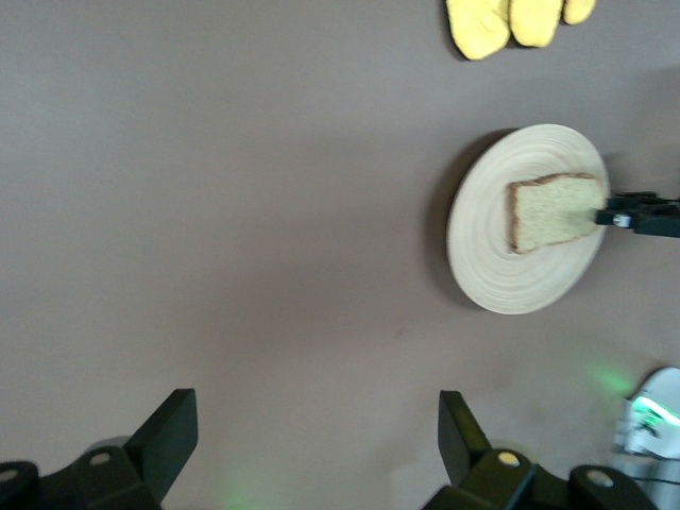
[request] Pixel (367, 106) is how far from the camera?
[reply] Measured from the camera, pixel (367, 106) is 21.3in away.
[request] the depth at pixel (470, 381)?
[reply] Relative to the camera, pixel (470, 381) sits at a depth of 29.7in.
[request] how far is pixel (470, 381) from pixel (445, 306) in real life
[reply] The distance separating pixel (445, 306) and pixel (470, 381) is roughly 6.9in.
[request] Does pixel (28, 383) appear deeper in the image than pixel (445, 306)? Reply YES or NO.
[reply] NO
